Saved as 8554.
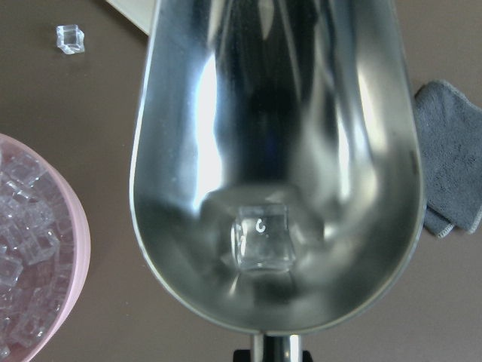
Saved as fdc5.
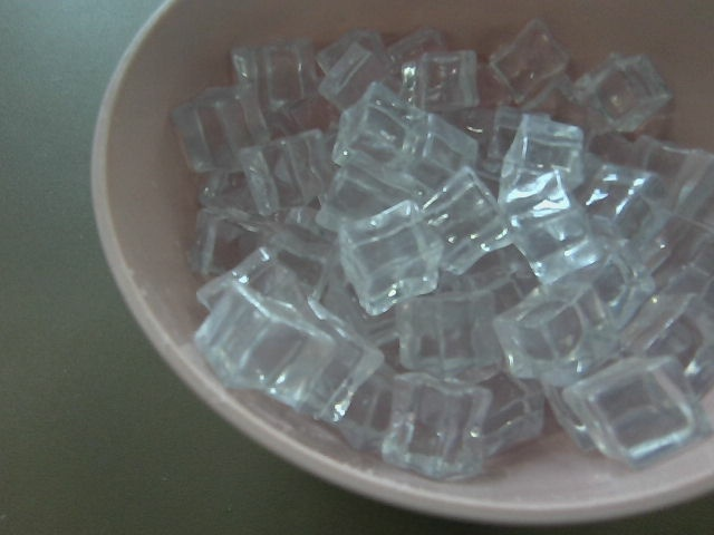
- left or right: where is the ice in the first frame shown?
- left
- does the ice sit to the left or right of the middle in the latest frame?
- right
